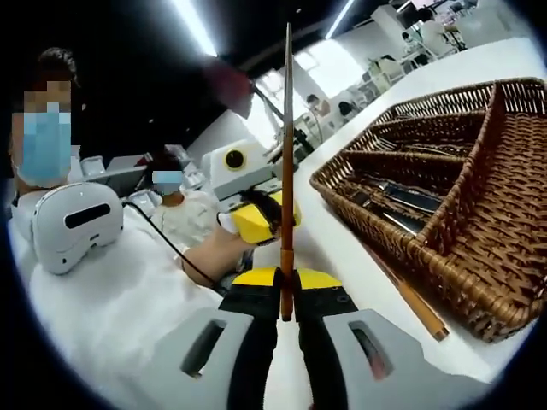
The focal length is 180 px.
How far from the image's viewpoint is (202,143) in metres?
3.636

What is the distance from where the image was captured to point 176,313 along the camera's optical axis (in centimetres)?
16.5

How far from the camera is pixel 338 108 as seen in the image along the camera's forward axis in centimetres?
326.9

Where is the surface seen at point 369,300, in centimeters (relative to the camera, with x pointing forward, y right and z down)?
(11.8, 7.1, 8.9)

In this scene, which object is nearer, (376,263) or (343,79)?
(376,263)

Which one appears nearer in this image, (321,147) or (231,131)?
(321,147)

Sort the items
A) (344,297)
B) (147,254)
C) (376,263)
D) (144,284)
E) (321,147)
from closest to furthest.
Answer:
(344,297) < (376,263) < (144,284) < (147,254) < (321,147)

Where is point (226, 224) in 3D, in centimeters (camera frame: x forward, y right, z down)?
(17.5, -5.7, 3.2)

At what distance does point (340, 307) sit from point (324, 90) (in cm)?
406.9

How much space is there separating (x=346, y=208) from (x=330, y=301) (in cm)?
12.2

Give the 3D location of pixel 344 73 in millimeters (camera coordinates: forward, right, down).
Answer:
(3259, 1368, -2643)

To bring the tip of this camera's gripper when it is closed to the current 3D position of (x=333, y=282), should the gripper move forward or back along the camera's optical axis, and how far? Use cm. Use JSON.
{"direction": "back", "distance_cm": 4.1}

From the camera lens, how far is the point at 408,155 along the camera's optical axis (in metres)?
0.151

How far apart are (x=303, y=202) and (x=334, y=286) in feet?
1.079

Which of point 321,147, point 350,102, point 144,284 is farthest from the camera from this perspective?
point 350,102

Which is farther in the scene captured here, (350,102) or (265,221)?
(350,102)

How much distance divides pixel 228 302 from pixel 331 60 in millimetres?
4515

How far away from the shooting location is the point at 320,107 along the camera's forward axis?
3.234 meters

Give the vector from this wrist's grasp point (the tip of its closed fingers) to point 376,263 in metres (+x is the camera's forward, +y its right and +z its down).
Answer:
(0.017, 0.076, 0.011)

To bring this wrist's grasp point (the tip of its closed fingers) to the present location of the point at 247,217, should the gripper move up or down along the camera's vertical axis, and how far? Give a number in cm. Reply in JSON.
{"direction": "up", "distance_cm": 3.5}

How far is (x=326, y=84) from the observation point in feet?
10.948

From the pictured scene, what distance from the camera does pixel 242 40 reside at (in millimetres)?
2331

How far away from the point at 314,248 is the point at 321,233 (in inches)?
1.06

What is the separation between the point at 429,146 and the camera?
186 mm

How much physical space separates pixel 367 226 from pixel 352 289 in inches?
2.36

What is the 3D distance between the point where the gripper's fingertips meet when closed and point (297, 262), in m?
0.117

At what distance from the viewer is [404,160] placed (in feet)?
0.534
